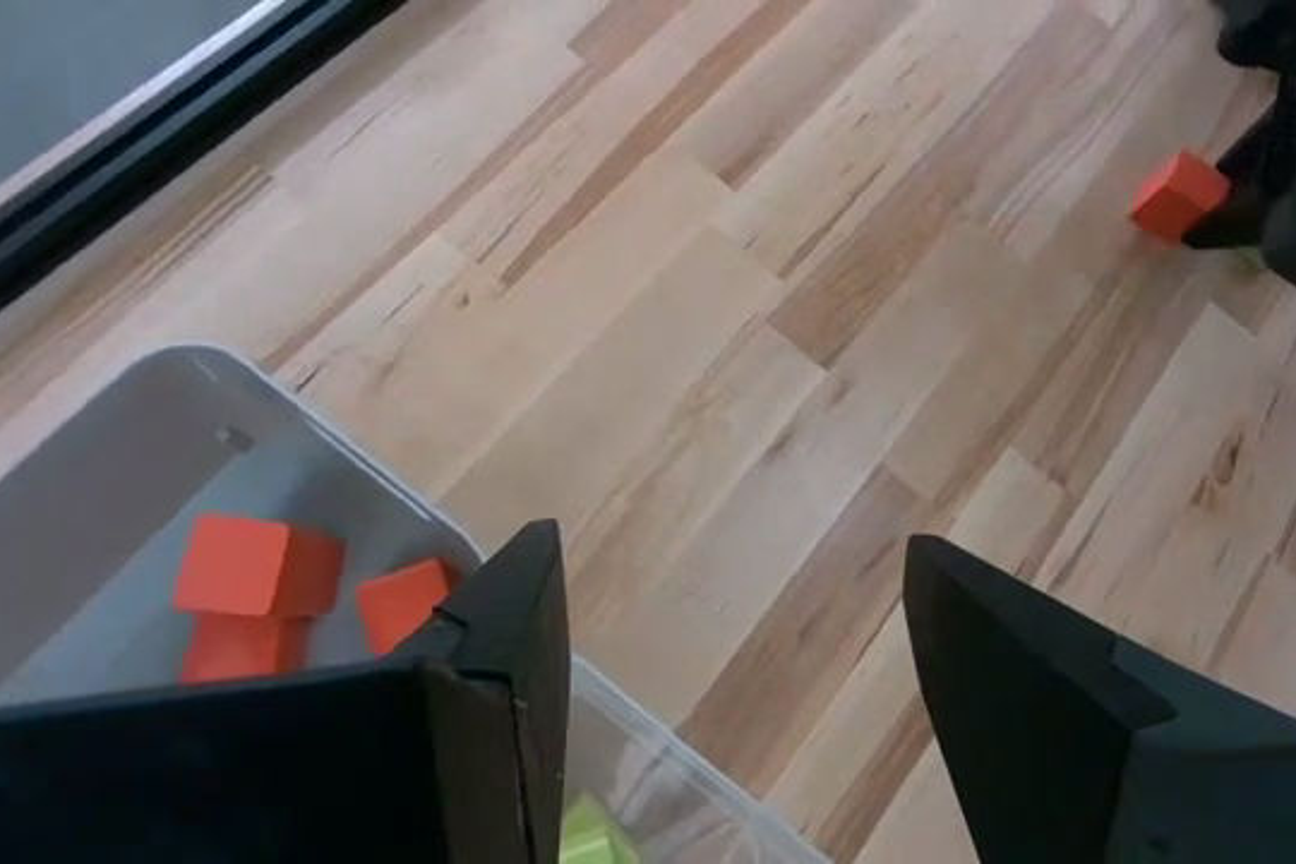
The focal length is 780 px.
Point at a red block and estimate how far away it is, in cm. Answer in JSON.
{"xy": [258, 565], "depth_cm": 25.3}
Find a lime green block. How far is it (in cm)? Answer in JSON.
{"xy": [584, 819], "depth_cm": 28.1}
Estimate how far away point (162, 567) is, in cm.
29.7
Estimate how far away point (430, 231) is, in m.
0.352
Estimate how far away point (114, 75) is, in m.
0.355
